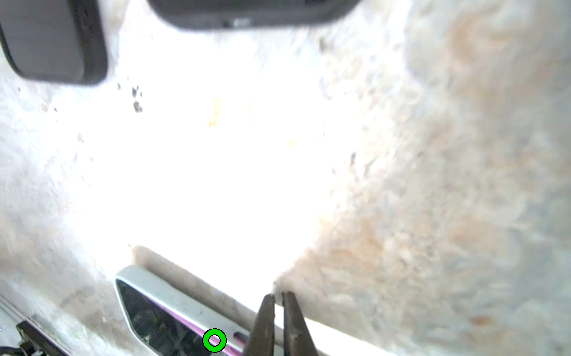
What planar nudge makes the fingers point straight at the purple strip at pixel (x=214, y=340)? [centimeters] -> left: 3.1, then down: 2.4
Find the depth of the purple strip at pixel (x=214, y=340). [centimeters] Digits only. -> 10.5
